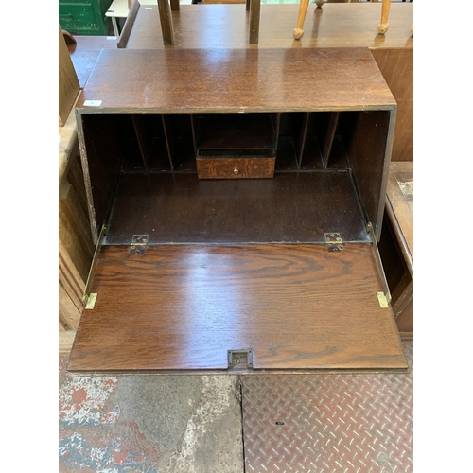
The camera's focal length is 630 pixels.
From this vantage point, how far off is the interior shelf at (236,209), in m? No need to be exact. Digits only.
1.7
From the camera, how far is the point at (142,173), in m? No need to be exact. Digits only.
1.8
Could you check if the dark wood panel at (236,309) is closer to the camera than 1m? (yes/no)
No
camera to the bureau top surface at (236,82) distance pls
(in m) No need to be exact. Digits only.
1.5
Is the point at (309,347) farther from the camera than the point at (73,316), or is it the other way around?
point at (73,316)
